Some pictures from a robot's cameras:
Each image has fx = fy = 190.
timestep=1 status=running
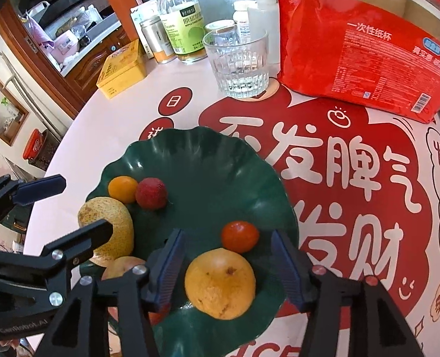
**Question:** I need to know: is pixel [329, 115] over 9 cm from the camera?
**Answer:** yes

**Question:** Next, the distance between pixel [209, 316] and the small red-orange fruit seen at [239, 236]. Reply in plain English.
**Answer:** Straight-line distance, pixel [209, 316] to the small red-orange fruit seen at [239, 236]: 8.2 cm.

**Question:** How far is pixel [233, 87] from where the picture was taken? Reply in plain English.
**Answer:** In this image, the depth of pixel [233, 87] is roughly 23.9 cm.

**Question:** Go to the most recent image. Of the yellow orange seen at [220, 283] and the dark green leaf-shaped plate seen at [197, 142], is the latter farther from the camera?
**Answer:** yes

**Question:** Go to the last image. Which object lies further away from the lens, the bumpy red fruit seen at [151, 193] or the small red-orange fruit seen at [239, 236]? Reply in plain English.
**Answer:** Depth comparison of the bumpy red fruit seen at [151, 193] and the small red-orange fruit seen at [239, 236]: the farther is the bumpy red fruit.

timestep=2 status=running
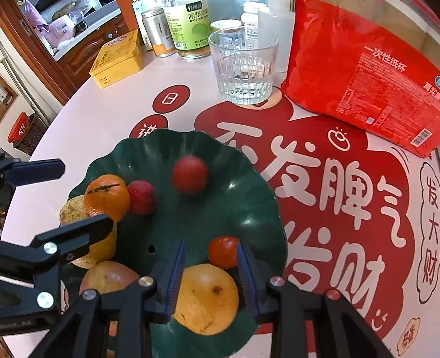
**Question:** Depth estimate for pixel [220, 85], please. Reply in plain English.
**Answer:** The camera depth at pixel [220, 85] is 24.3 cm.

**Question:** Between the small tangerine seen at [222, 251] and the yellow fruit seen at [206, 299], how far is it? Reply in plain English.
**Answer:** A straight line from the yellow fruit seen at [206, 299] to the small tangerine seen at [222, 251] would be 4.3 cm long.

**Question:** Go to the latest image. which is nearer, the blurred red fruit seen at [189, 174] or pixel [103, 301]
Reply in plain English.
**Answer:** Between the blurred red fruit seen at [189, 174] and pixel [103, 301], the one closer to the camera is pixel [103, 301].

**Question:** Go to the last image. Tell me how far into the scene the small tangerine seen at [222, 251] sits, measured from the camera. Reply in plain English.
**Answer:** From the lens, the small tangerine seen at [222, 251] is about 14.2 cm away.

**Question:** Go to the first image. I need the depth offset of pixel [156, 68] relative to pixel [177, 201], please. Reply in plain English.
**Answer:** The extra depth of pixel [156, 68] over pixel [177, 201] is 15.5 cm.

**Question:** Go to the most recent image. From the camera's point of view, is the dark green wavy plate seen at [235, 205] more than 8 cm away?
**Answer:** yes

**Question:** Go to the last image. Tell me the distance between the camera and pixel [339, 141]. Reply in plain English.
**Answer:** Pixel [339, 141] appears at a camera distance of 20.7 cm.

